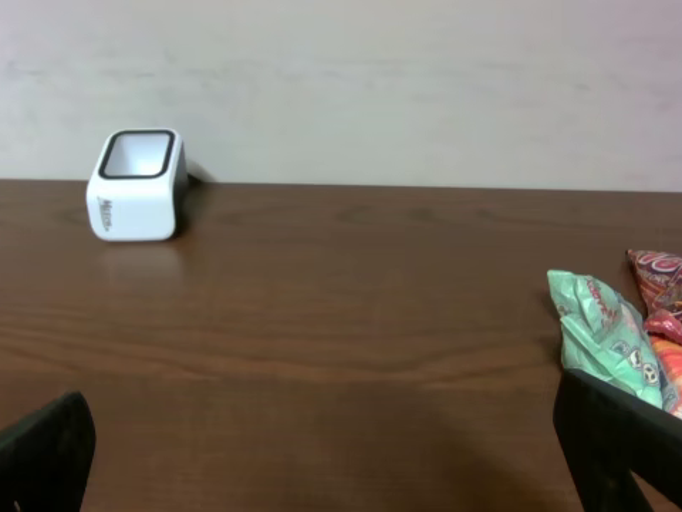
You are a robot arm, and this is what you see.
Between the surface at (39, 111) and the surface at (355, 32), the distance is 40.4 centimetres.
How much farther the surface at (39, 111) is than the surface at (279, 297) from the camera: 15.0 centimetres.
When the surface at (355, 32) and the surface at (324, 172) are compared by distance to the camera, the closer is the surface at (355, 32).
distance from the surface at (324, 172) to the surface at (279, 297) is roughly 24.1 centimetres
